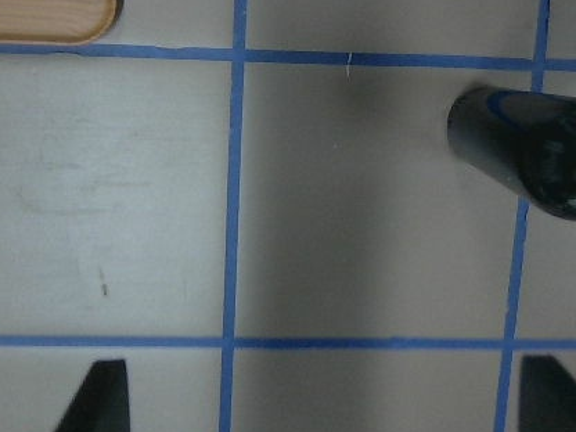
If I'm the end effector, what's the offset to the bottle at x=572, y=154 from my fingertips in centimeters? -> right 15.3, up 3.0, forward 19.4
